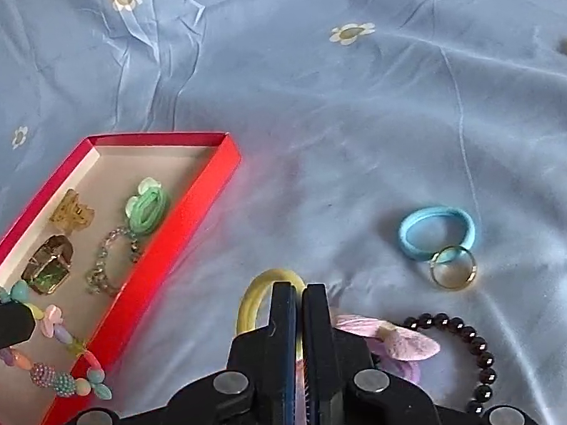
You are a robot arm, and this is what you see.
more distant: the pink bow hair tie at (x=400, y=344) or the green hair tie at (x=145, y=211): green hair tie
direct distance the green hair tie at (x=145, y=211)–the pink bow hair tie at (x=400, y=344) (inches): 10
